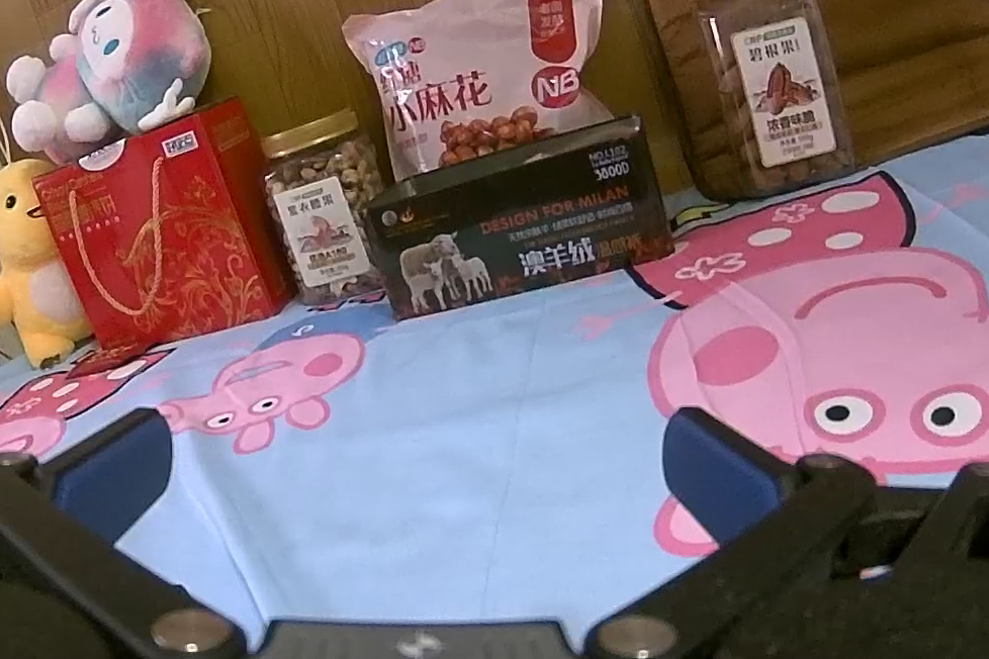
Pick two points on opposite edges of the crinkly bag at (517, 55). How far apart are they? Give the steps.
Real size ≈ 20.1 cm
Endpoints: (380, 99), (599, 29)
Size in the image = √((599 - 380)² + (99 - 29)²) = 230 px
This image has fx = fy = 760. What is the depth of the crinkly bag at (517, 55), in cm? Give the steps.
Distance from the camera = focal length × real size / size in the image = 760 × 20.1 / 230 = 66.4 cm
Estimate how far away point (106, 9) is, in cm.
66.5
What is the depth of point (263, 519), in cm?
32.7
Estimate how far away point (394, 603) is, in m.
0.25
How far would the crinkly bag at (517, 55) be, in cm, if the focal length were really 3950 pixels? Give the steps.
Distance from the camera = focal length × real size / size in the image = 3950 × 20.1 / 230 = 345.2 cm
